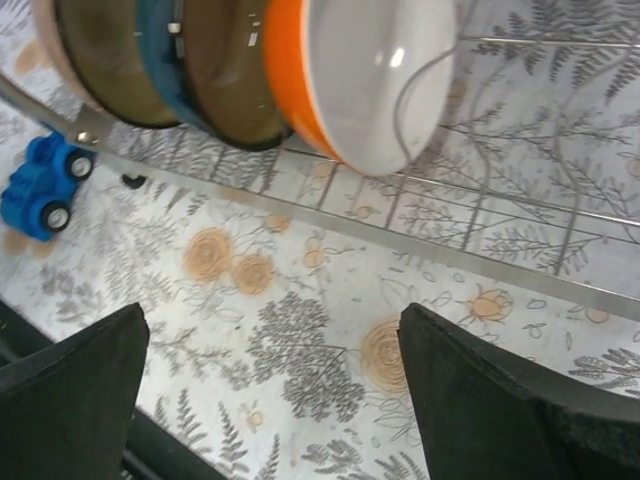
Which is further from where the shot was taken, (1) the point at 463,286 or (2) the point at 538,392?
(1) the point at 463,286

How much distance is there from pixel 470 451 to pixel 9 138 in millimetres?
532

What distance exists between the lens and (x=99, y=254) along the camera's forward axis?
1.216ft

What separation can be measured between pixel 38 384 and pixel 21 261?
388 millimetres

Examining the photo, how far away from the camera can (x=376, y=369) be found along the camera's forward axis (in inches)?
10.51

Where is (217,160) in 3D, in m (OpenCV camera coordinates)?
(-0.077, -0.059, 0.357)

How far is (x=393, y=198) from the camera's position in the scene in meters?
0.30

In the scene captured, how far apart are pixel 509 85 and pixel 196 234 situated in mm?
222

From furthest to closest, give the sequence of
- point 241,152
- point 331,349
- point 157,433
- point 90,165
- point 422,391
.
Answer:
1. point 90,165
2. point 241,152
3. point 157,433
4. point 331,349
5. point 422,391

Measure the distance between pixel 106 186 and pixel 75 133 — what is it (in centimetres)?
8.5

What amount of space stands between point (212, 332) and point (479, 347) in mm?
232

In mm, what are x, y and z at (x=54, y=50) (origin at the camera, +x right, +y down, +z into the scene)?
(-138, -99, 241)

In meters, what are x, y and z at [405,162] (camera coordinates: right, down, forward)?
(0.042, -0.039, 0.250)

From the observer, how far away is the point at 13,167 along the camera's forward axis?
451 millimetres

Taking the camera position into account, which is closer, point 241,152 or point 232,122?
point 232,122

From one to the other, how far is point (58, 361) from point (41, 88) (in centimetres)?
48.5

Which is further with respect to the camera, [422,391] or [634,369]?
[634,369]

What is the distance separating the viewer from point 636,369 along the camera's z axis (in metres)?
0.23

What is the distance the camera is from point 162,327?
1.070 ft

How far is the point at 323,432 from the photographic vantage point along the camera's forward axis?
0.27 m

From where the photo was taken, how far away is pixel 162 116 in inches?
11.48

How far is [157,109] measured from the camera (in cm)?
28.7

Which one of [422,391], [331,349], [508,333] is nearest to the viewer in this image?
[422,391]
